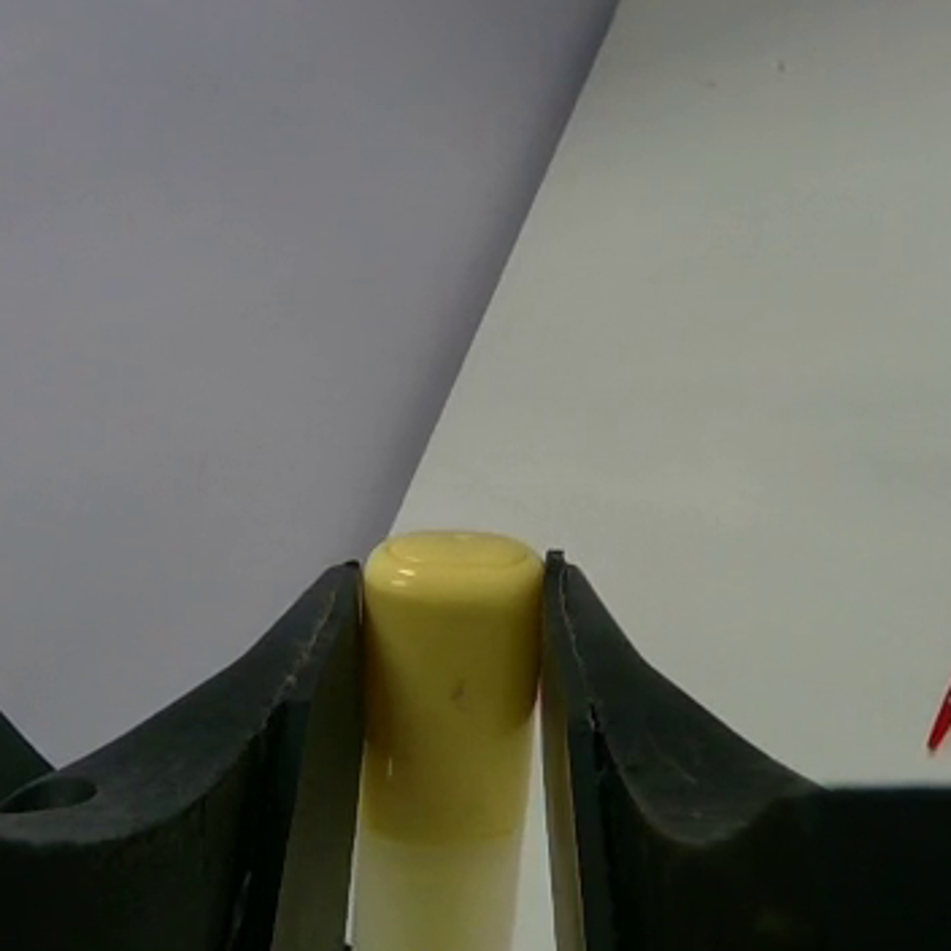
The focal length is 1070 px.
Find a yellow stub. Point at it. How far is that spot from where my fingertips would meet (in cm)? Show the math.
Where the fingertips would meet: pixel (456, 597), depth ≈ 14.9 cm
Yellow stub: pixel (449, 598), depth ≈ 13.0 cm
Forward = object depth - fingertip depth = 13.0 - 14.9 = -1.9 cm
Right of the fingertips ≈ 0.0 cm
Down from the fingertips ≈ -0.2 cm
Straight-line distance = √(forward² + right² + down²) = √((-1.9)² + 0.0² + (-0.2)²) = 1.9 cm
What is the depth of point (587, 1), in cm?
73.6
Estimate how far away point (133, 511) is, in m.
0.58
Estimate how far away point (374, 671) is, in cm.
13.5
